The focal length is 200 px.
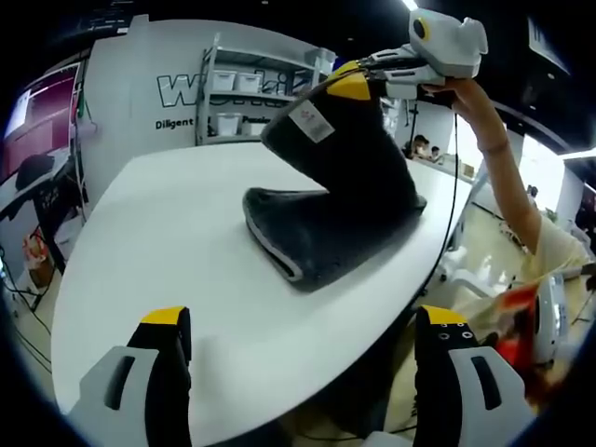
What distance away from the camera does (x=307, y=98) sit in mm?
190

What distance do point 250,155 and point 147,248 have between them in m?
0.652

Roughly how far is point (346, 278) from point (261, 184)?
305 mm

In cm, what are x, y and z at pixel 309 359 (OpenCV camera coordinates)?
(0.6, 9.7, 11.6)

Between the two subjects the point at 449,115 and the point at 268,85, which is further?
the point at 449,115

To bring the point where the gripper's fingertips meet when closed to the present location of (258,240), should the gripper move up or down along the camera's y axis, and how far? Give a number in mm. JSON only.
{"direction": "up", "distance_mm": 30}

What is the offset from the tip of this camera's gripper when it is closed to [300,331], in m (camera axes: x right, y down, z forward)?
(0.002, 0.034, 0.013)

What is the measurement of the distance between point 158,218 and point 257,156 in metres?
0.548

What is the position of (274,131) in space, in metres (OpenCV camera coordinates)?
(-0.034, -0.114, 0.227)

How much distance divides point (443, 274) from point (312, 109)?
1.778 meters

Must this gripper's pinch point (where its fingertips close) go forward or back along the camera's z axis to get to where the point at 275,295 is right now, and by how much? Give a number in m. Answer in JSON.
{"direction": "forward", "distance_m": 0.044}

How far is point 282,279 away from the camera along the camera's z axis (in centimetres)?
18.7

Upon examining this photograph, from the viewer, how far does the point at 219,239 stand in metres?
0.232

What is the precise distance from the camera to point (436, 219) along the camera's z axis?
388 mm

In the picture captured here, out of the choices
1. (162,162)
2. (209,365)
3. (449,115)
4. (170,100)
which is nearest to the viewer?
(209,365)

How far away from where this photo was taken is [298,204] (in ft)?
0.898

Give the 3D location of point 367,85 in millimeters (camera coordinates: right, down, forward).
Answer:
(66, -139, 156)

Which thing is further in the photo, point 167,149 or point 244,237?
point 167,149

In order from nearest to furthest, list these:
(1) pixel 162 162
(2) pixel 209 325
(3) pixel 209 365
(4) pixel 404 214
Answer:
(3) pixel 209 365 < (2) pixel 209 325 < (4) pixel 404 214 < (1) pixel 162 162

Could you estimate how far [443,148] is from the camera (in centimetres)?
453.5

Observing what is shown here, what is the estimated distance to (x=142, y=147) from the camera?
5.803 ft

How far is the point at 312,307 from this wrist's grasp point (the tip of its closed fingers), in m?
0.045

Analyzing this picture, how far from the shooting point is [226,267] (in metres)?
0.190

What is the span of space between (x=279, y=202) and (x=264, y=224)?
0.052 meters

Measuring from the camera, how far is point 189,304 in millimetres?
141

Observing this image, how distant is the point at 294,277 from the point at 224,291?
6.5 centimetres
